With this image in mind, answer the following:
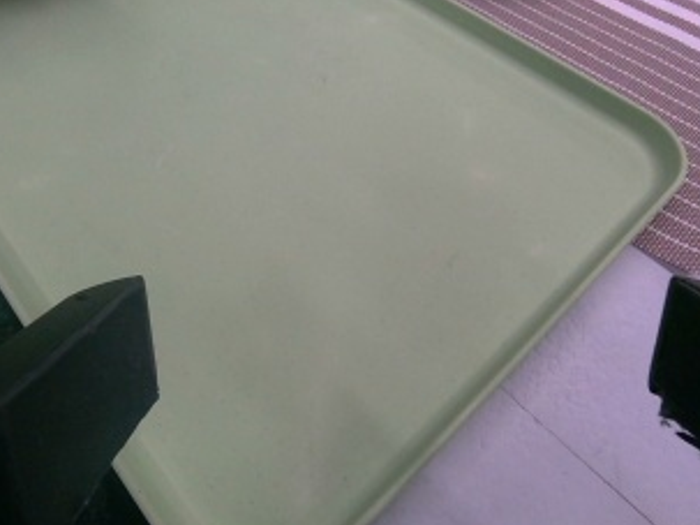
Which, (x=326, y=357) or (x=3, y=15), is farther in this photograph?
(x=3, y=15)

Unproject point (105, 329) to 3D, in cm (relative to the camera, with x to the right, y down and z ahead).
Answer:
(-3.6, 1.0, 7.4)

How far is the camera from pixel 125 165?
0.24 metres

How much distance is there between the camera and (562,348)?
189 millimetres

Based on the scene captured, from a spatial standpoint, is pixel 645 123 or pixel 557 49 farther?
pixel 557 49

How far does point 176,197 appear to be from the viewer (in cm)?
22.6

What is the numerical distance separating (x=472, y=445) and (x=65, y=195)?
201 millimetres

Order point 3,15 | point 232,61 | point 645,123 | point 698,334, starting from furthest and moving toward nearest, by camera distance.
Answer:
point 3,15 > point 232,61 > point 645,123 > point 698,334

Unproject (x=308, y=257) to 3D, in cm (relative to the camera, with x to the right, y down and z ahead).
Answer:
(-1.7, -0.2, 20.8)

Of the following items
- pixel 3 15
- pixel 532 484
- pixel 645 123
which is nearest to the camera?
pixel 532 484

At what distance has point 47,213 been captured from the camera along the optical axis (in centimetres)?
22.1

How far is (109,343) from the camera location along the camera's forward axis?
0.248 ft

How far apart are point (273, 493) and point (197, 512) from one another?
2.4 cm

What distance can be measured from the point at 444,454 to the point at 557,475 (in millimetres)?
38

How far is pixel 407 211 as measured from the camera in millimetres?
221

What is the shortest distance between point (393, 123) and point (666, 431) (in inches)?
6.84

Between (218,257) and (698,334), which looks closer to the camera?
(698,334)

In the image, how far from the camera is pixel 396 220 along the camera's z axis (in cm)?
21.8

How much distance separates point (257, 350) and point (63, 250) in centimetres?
9.6

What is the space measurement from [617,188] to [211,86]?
207 millimetres

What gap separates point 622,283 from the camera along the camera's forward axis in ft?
0.67

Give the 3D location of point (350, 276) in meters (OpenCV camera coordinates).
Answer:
(0.000, 0.006, 0.204)

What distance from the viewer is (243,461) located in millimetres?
166
